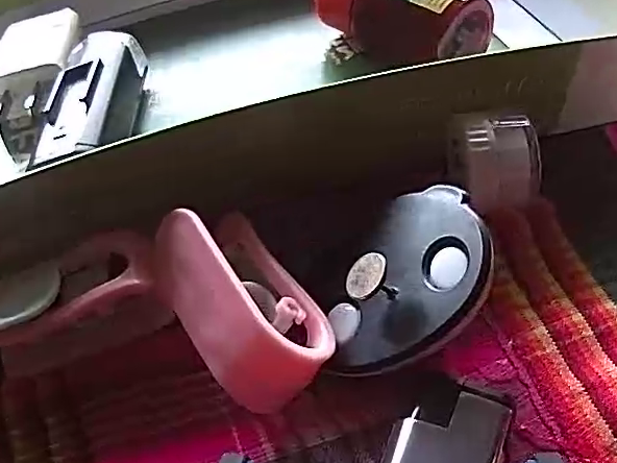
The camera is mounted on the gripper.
Operator: If the white plug is nudged a bit to the left in the camera view, does the horizontal gap between it and the black round disc shrink? Format: JSON
Robot: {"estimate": "no"}
Operator: Sweeping the gripper from the image's left edge toward its right edge, which object does it meet first, the black round disc or the white plug? Format: JSON
Robot: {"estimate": "the white plug"}
Operator: If this photo were printed as a transparency, would the red jar appear on the left or right when viewed face-up? Format: JSON
Robot: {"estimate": "right"}
